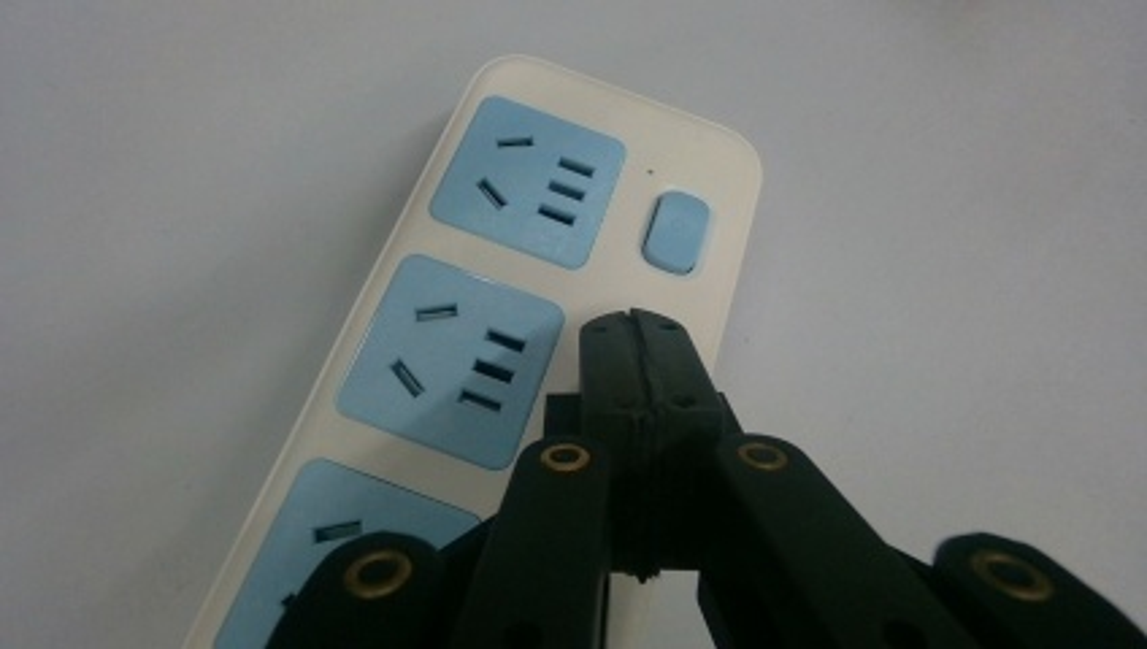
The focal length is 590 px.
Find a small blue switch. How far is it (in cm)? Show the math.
Position in the image: (680, 223)
Endpoints: (649, 225), (701, 239)
Apparent size = √((701 - 649)² + (239 - 225)²) = 54 px
Real size ≈ 1.2 cm
Distance from the camera = focal length · real size / apparent size = 590 · 1.2 / 54 = 13.1 cm
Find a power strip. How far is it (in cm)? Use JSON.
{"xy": [574, 220], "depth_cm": 12.4}
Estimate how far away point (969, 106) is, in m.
0.18
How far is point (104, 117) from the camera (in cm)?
15.2
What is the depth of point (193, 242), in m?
0.14
